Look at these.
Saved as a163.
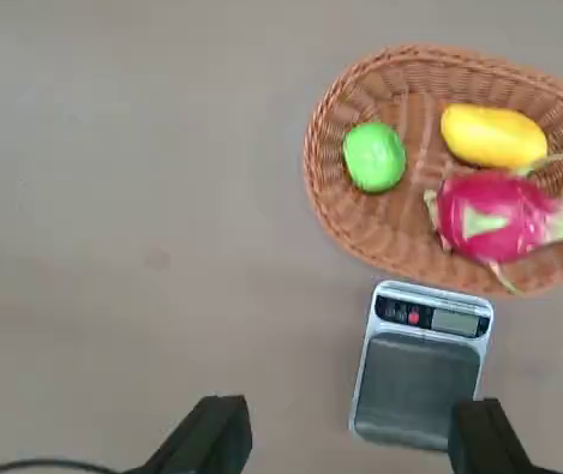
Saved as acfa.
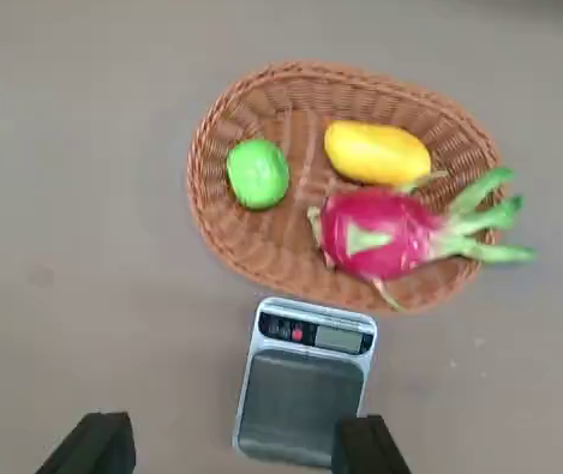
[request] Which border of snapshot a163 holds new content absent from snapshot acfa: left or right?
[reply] Left.
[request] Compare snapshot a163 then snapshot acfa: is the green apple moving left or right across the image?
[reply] Left.
